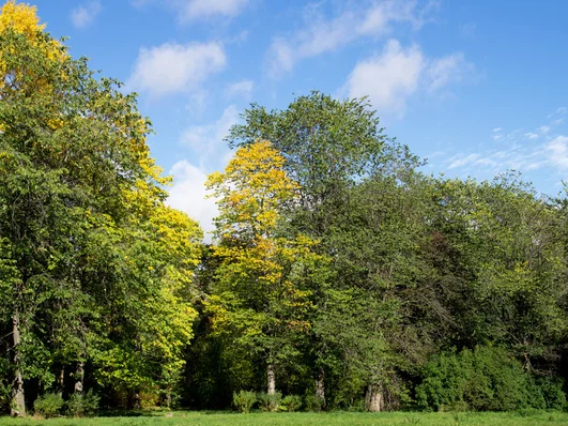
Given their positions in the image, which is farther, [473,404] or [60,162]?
[473,404]

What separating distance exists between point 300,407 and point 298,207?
11115 millimetres

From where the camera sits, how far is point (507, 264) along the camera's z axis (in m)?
33.4

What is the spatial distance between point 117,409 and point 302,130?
20547 mm

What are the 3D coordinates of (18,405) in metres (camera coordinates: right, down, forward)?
(-9.66, 6.99, 18.88)

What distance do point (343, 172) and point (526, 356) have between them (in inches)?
608

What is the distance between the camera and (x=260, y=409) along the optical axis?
2685cm

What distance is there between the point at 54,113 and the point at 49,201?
358cm

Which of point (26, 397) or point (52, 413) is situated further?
point (26, 397)

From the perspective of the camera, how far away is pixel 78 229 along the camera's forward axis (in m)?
18.6

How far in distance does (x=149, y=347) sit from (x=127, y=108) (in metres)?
10.7

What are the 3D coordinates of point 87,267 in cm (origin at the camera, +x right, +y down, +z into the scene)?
(-750, 206, 1979)

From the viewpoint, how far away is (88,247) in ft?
62.6

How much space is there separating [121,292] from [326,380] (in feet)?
51.7

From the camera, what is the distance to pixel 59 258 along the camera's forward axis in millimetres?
18209

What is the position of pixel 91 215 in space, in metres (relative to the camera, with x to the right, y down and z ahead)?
(-7.49, 0.10, 20.20)

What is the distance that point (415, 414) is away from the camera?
21.7m

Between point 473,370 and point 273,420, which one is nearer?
point 273,420

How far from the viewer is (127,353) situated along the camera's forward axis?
2225 cm

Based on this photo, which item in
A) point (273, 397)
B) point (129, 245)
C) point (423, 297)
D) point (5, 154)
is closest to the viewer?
point (5, 154)

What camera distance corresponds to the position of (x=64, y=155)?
20.4 metres

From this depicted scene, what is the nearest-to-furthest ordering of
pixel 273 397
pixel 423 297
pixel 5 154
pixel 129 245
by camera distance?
1. pixel 5 154
2. pixel 129 245
3. pixel 273 397
4. pixel 423 297

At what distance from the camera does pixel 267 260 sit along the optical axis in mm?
27650
